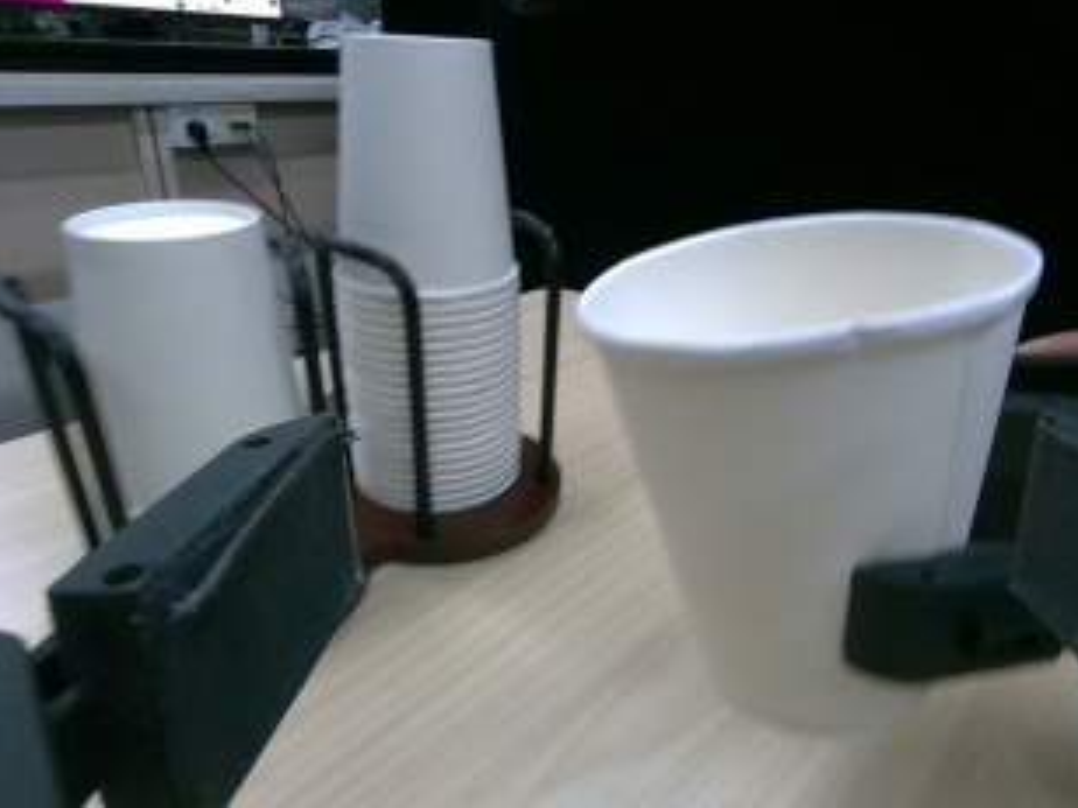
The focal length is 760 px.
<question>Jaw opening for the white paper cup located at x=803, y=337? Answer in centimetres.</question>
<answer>6.7</answer>
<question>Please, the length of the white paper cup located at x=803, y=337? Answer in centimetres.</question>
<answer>9.7</answer>
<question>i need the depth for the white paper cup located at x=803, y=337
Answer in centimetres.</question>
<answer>11.4</answer>
